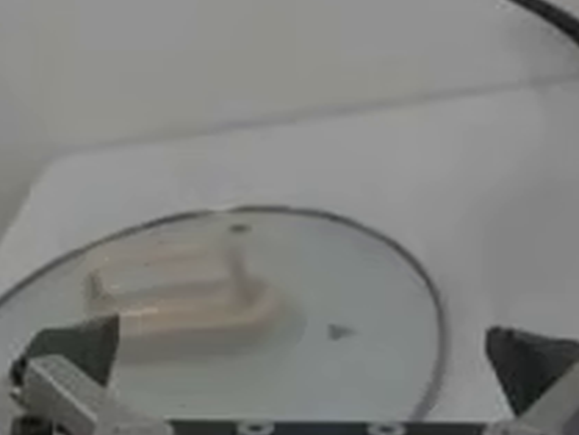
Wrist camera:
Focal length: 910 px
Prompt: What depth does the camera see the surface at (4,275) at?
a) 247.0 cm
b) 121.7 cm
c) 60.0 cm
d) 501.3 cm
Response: c)

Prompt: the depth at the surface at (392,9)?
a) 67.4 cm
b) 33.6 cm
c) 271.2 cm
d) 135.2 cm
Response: a)

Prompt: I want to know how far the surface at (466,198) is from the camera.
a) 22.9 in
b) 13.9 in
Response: a)

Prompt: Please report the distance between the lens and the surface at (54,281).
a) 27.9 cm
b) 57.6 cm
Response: b)

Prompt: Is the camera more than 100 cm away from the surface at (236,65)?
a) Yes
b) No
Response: b)

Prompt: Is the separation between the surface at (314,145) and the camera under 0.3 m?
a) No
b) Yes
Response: a)

